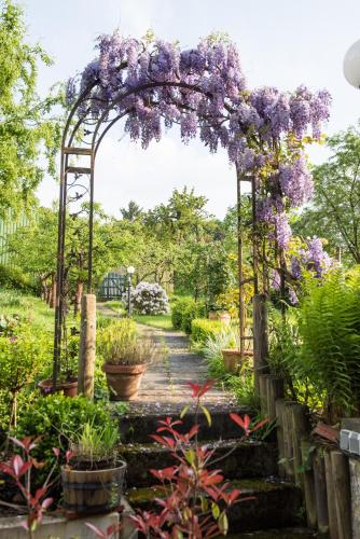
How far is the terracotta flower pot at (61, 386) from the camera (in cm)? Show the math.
Edge pixels: (38, 387), (77, 387)
Actual span ≈ 34.4 cm
Span in pixels = 77 - 38 = 39 px
Focal length ≈ 530 px
Distance = focal length × actual span / span in pixels = 530 × 34.4 / 39 = 467.5 cm
